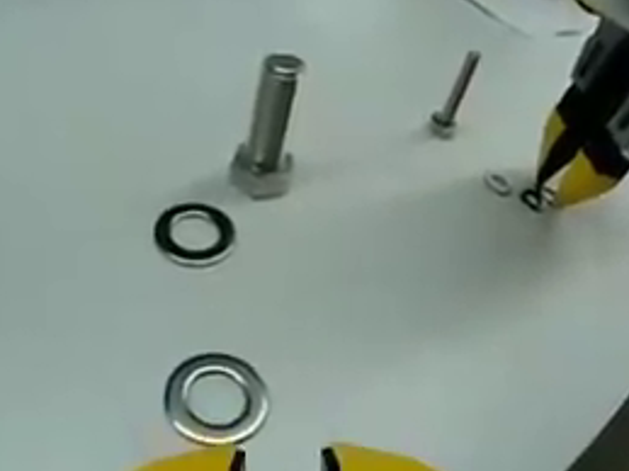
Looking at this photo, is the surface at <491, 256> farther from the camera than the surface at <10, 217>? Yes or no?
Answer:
yes
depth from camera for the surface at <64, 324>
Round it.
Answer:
18 cm
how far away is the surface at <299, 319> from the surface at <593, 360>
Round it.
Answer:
15 cm
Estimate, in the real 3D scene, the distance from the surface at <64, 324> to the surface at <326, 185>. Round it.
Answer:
15 cm
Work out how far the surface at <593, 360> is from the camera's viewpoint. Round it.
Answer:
23 cm
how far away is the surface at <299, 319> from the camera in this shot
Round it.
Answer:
21 cm
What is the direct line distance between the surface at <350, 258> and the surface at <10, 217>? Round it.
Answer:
16 cm
